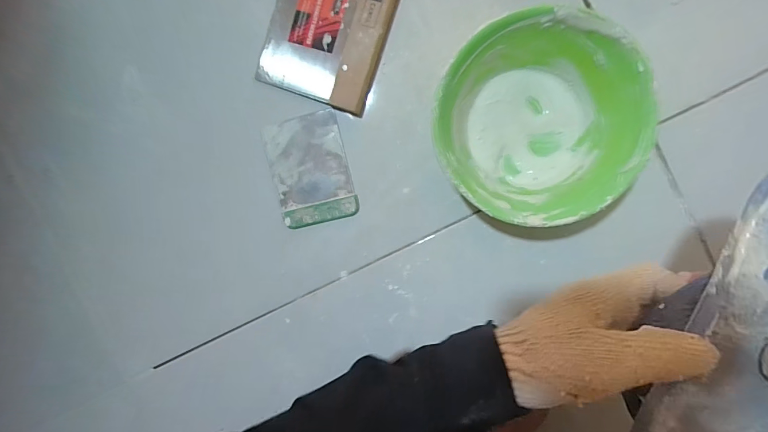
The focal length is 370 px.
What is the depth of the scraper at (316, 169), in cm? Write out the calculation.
Edges: (296, 117), (324, 222)
Actual size ≈ 11.2 cm
Size in pixels = √((324 − 296)² + (222 − 117)²) = 109 px
Distance = focal length × actual size ÷ size in pixels = 370 × 11.2 ÷ 109 = 38.0 cm
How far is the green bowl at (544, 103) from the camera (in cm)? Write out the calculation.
Edges: (433, 115), (657, 115)
Actual size ≈ 19.8 cm
Size in pixels = 657 − 433 = 224 px
Distance = focal length × actual size ÷ size in pixels = 370 × 19.8 ÷ 224 = 32.7 cm
